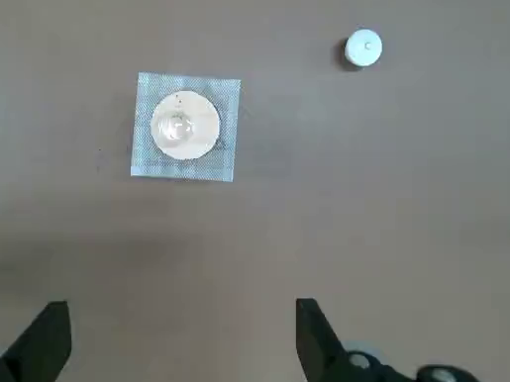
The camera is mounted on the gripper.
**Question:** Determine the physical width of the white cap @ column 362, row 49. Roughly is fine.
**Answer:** The width across the white cap @ column 362, row 49 works out to 5 cm.

